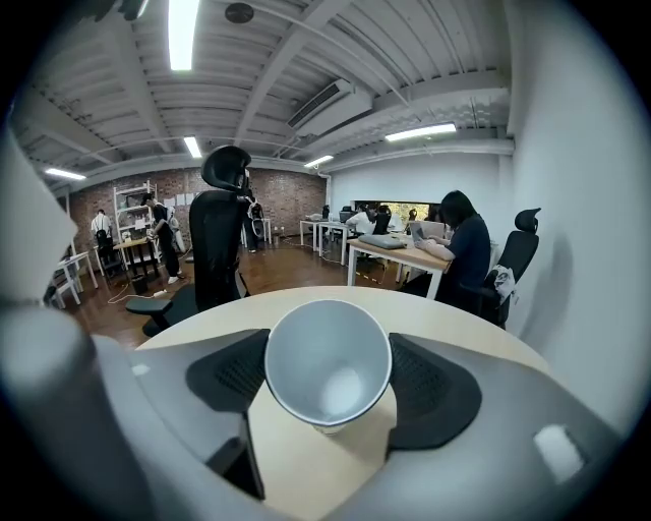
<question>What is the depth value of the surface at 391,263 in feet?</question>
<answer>10.1 feet.</answer>
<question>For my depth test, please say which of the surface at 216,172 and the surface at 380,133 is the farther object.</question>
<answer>The surface at 380,133.</answer>
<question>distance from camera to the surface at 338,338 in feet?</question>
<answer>0.3 feet.</answer>
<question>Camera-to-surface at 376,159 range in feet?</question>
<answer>11.8 feet.</answer>
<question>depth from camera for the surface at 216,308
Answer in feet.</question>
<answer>1.3 feet.</answer>
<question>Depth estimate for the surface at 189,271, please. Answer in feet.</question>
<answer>7.9 feet.</answer>
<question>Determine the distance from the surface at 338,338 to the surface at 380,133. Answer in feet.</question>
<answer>14.7 feet.</answer>
